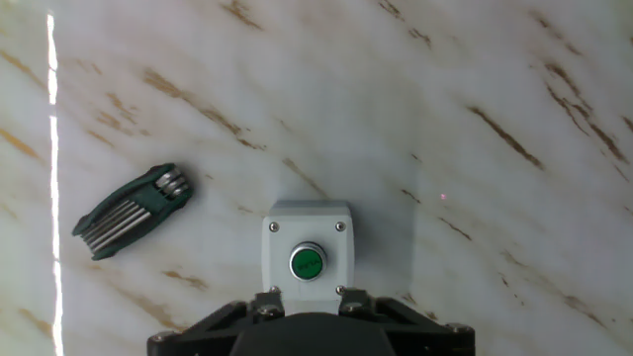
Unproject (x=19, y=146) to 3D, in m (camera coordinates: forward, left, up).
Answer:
(0.407, 0.273, 0.025)

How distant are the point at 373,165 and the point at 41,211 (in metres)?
0.308

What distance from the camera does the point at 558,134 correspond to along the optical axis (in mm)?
397

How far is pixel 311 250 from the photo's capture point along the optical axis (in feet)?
1.088

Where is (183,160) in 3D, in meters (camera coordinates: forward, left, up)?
(0.406, 0.123, 0.012)

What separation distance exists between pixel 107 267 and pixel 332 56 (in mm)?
284

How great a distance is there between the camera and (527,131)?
39.7cm

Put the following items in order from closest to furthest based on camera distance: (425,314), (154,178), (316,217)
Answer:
(316,217)
(154,178)
(425,314)

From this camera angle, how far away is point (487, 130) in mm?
398

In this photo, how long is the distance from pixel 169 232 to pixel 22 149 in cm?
15.2

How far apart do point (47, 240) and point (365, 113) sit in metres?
0.316

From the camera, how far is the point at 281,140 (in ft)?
1.319

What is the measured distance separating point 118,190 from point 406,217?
25.8 centimetres

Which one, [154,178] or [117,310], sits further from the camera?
[117,310]

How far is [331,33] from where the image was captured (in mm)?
390

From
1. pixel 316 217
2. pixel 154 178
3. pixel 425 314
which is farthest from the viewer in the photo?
pixel 425 314

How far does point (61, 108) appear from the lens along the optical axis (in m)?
0.402

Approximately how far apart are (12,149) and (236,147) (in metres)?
0.205

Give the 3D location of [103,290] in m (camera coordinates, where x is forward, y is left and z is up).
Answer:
(0.421, 0.202, -0.109)

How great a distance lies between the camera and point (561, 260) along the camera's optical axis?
1.347ft

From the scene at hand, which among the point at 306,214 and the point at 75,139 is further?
the point at 75,139

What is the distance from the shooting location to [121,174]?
408 millimetres

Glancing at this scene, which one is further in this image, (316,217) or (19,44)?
(19,44)
